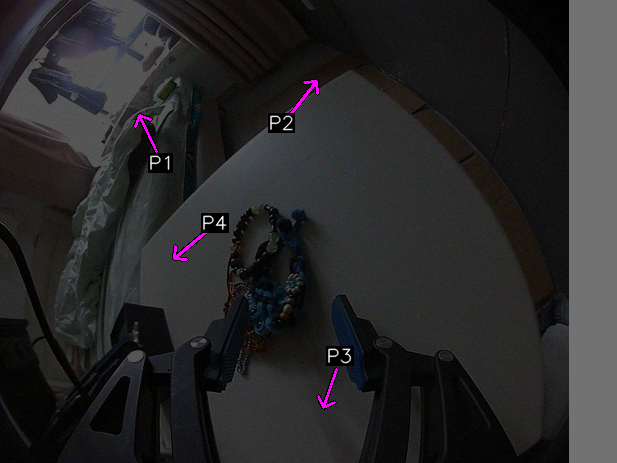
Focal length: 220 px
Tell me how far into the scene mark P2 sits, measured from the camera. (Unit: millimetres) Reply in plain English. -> Its depth is about 872 mm.
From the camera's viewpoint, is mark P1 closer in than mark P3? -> No.
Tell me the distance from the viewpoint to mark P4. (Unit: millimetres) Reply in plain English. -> I'd say 264 mm.
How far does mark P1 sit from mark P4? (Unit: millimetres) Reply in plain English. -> Straight line: 658 mm.
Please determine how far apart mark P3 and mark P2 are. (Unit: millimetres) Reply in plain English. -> About 1209 mm, straight-line.
